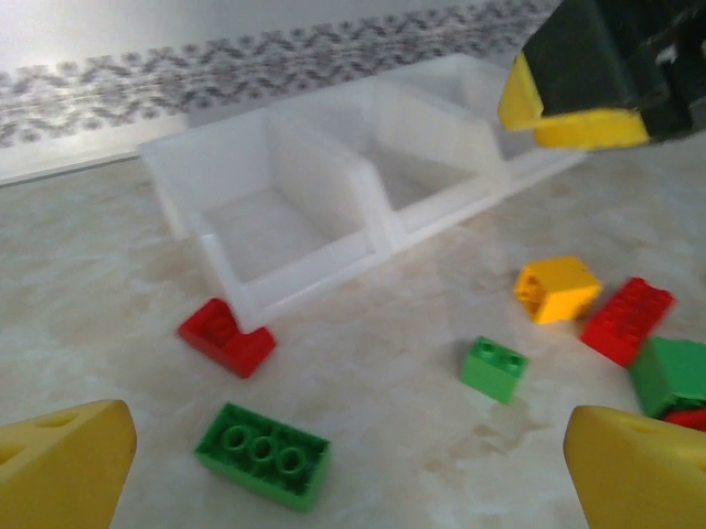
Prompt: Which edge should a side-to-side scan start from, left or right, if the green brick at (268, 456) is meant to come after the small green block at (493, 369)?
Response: right

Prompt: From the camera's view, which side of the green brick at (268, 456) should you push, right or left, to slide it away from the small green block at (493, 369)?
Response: right

